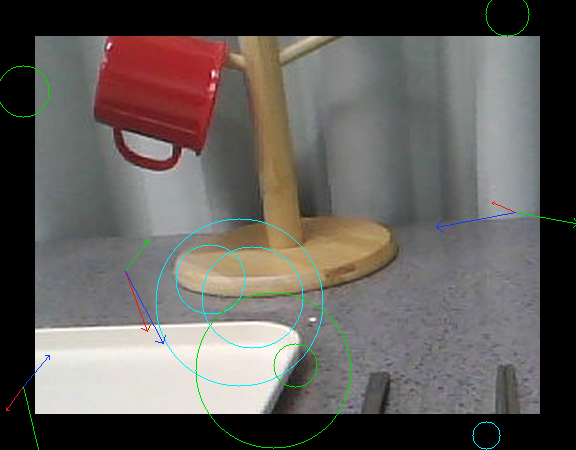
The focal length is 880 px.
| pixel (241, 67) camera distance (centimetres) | 56.9 |
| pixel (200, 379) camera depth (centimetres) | 43.0 |
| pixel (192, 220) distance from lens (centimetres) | 71.8 |
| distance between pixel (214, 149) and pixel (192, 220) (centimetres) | 6.2 |
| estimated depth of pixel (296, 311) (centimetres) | 51.2 |
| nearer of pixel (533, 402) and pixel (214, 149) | pixel (533, 402) |
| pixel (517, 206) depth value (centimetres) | 65.0 |
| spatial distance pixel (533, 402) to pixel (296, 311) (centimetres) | 18.0 |
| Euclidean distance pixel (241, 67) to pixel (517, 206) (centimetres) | 23.2 |
